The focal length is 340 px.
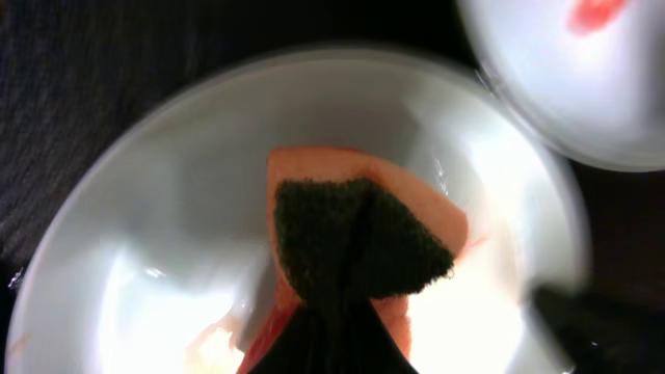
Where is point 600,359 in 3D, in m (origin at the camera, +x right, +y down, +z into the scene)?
(0.093, 0.060, 0.117)

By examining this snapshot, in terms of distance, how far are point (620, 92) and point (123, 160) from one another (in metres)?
0.190

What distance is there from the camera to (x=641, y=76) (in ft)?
0.458

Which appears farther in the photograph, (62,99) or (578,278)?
(578,278)

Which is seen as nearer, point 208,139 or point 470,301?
point 208,139

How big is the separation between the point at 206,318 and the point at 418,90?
10.9cm

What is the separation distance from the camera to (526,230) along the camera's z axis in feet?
0.450

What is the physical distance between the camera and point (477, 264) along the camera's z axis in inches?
5.27

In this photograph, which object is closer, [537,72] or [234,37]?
[234,37]

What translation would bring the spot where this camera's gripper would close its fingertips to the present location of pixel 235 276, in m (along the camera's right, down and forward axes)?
(-0.034, -0.002, 0.023)

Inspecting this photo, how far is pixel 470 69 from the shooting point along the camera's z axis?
0.124 metres

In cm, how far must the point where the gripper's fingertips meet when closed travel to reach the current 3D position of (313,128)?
5.8

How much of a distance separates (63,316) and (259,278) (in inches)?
2.42

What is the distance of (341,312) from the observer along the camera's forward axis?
0.081 m

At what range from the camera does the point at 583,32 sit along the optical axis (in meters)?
0.131

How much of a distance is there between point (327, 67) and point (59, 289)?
4.32 inches

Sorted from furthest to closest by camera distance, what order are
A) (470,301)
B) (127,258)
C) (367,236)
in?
1. (470,301)
2. (127,258)
3. (367,236)

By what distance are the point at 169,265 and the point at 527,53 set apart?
0.151 metres

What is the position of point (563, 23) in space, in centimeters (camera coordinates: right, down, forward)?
(8.7, -6.3, 12.8)

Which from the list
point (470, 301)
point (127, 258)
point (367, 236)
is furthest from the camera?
point (470, 301)

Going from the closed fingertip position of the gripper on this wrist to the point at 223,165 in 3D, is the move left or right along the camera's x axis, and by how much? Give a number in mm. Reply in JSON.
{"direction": "left", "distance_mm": 36}

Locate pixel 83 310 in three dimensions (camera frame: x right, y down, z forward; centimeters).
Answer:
(-8.2, 4.0, 10.8)

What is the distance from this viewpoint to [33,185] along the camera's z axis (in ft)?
0.320

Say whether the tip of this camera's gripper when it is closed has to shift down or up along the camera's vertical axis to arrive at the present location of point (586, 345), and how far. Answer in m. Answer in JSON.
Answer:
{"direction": "down", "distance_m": 0.023}

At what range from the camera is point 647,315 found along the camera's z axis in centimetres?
10.8

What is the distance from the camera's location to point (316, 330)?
0.071 metres

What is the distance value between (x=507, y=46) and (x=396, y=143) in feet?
0.181
